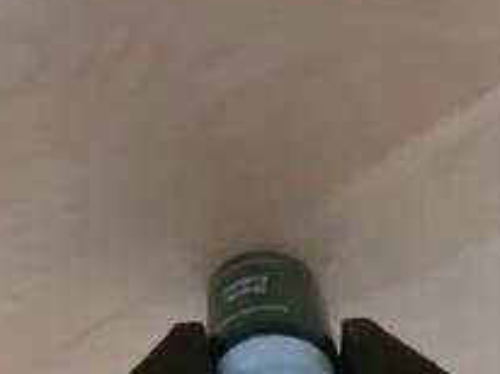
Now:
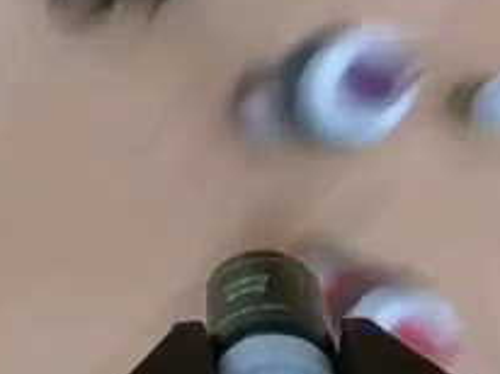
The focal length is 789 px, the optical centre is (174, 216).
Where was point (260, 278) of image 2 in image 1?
on the gripper
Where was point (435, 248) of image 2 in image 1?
out of view
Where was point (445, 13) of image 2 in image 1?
out of view
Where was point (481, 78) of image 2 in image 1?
out of view
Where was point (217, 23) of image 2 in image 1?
out of view
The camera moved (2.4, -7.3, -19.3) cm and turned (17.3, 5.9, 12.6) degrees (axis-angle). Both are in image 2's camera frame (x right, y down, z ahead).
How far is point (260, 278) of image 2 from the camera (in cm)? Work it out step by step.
Match in image 1: it moves with the camera, so can't triangulate
Depth by eye ≈ 10.7 cm
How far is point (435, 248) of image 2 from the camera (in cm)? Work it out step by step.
Match in image 1: out of view, so can't triangulate
Depth by eye ≈ 31.3 cm
